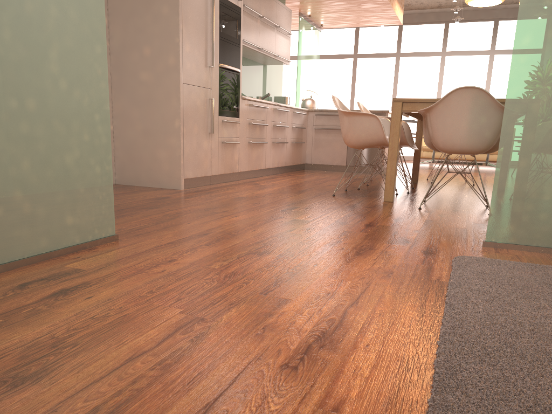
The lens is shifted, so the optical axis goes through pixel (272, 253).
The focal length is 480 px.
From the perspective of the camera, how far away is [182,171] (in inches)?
165

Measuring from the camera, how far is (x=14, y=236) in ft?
5.58

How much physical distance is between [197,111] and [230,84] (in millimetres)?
741

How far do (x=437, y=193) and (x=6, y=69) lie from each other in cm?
394

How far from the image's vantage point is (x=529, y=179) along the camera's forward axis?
7.27 ft

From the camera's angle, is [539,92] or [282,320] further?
[539,92]

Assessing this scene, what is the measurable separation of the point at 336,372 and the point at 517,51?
1.86m

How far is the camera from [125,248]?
206 cm

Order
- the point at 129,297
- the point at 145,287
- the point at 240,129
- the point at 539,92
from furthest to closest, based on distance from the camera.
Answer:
the point at 240,129, the point at 539,92, the point at 145,287, the point at 129,297

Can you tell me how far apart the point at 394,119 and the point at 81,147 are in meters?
2.58

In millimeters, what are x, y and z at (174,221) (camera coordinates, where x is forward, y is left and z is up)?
(2707, 558, 179)

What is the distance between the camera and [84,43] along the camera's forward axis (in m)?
1.89

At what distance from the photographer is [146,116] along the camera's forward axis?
420 centimetres

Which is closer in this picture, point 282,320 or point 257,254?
point 282,320

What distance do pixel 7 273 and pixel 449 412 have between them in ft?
4.89

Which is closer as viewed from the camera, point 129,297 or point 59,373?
point 59,373

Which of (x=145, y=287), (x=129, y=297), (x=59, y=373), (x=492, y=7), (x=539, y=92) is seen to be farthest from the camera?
(x=492, y=7)

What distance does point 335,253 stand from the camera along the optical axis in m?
2.10

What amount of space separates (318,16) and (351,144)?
5.67 meters

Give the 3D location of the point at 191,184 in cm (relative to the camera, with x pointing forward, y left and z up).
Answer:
(439, 75, 64)

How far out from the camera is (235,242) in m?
2.24

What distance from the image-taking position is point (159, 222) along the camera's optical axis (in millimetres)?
2661

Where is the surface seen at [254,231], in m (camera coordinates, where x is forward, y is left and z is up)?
(2.52, 0.10, 0.11)
